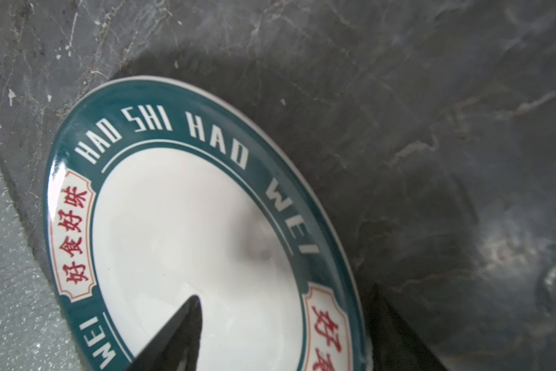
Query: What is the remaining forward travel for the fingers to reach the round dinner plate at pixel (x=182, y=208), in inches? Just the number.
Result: 1.4
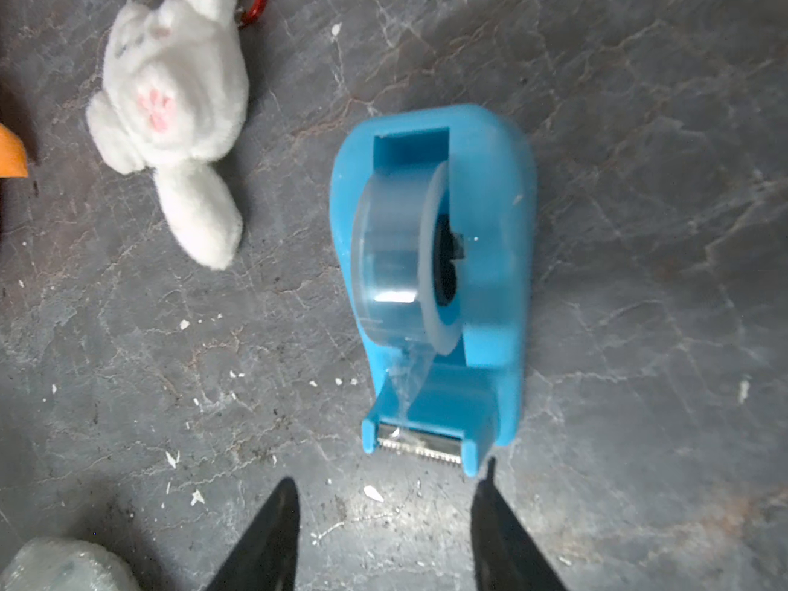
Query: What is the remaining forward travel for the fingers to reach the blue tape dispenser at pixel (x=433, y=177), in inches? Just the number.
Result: 1.5
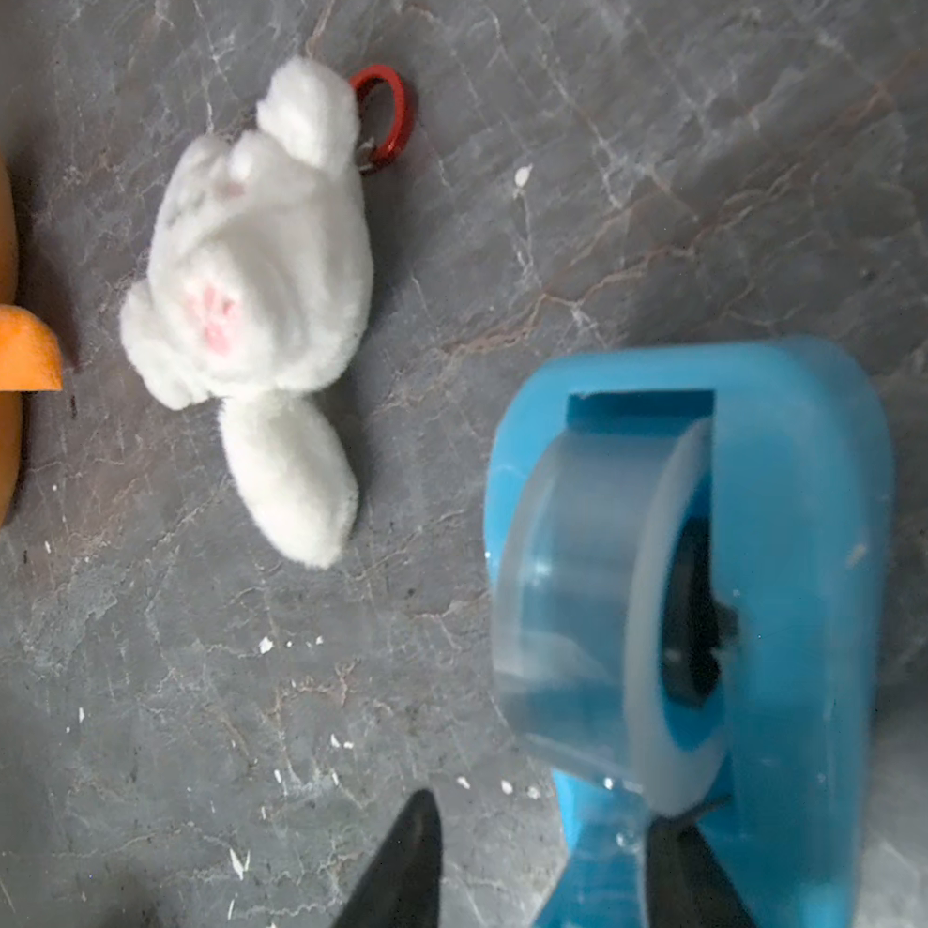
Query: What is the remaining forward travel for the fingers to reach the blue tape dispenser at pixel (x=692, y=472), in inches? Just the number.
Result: 0.4
